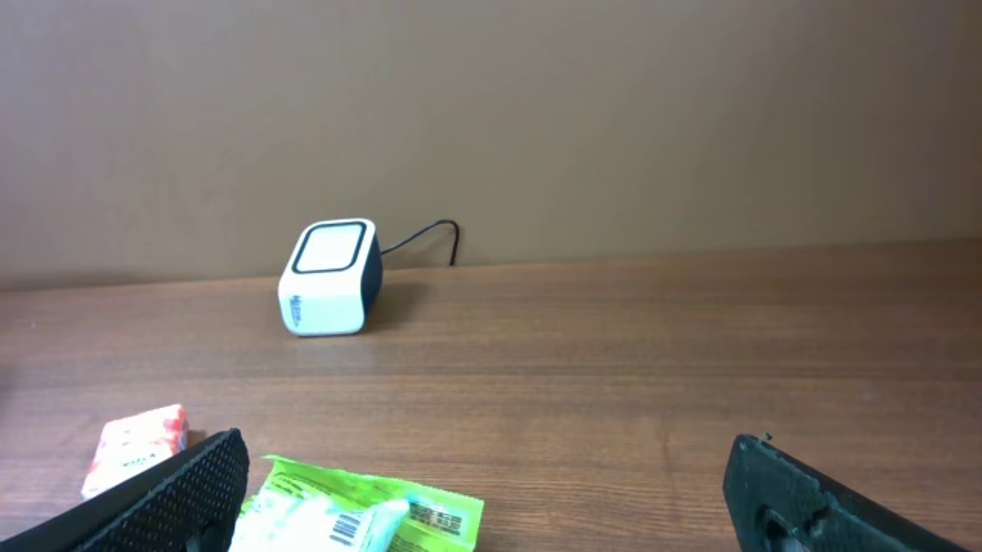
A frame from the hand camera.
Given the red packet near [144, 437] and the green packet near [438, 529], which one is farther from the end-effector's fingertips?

The red packet.

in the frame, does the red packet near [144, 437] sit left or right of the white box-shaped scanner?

Left.

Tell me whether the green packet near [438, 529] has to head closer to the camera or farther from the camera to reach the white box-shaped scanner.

Farther.

